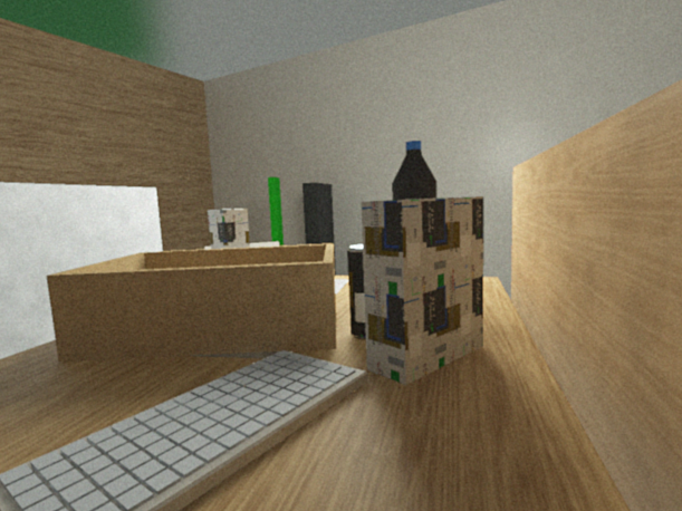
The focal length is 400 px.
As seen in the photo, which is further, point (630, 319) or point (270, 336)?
point (270, 336)

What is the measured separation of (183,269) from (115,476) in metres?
0.294

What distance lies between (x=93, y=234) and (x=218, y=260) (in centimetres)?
46.4

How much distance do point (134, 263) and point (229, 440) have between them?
20.88 inches

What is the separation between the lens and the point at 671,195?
26.4cm

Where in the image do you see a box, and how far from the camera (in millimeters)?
(422, 283), 437 millimeters

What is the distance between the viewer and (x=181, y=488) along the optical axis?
0.869 feet

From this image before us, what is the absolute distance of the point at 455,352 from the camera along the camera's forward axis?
0.490m

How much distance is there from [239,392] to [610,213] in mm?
388

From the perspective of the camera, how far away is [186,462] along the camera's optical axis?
0.942 feet

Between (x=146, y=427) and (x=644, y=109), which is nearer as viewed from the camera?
(x=644, y=109)

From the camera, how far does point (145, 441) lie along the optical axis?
316mm

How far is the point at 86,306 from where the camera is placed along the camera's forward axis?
0.535 m

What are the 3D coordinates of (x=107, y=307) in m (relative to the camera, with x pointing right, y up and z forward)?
(-0.312, -0.069, 0.535)

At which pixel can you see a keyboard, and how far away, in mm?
(170, 449), 306 mm

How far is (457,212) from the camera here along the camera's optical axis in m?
0.471

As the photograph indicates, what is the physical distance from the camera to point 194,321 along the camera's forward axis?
540mm

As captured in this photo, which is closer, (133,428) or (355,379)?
(133,428)

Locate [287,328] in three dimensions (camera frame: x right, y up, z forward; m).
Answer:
(-0.072, -0.099, 0.543)
